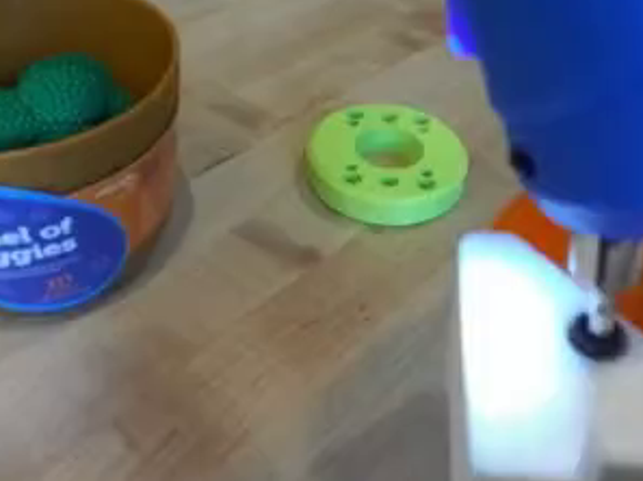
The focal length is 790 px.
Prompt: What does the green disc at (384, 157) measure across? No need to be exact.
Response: 3 inches.

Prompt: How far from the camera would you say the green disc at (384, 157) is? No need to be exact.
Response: 18 inches.

